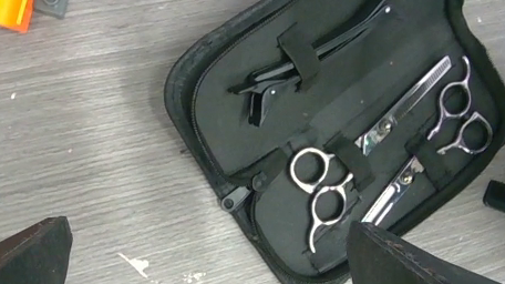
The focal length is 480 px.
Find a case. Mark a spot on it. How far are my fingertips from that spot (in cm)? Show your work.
Where the fingertips would meet: at (205, 226), depth ≈ 14.9 cm
Case: at (286, 83), depth ≈ 28.2 cm
Ahead = object depth - fingertip depth = 28.2 - 14.9 = 13.3 cm
Right of the fingertips ≈ 4.5 cm
Down from the fingertips ≈ -6.8 cm
Distance = √(ahead² + right² + down²) = √(13.3² + 4.5² + (-6.8)²) = 15.6 cm
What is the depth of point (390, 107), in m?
0.332
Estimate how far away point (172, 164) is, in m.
0.306
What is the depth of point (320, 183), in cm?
32.1
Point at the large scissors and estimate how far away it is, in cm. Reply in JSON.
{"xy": [472, 117], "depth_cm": 34.1}
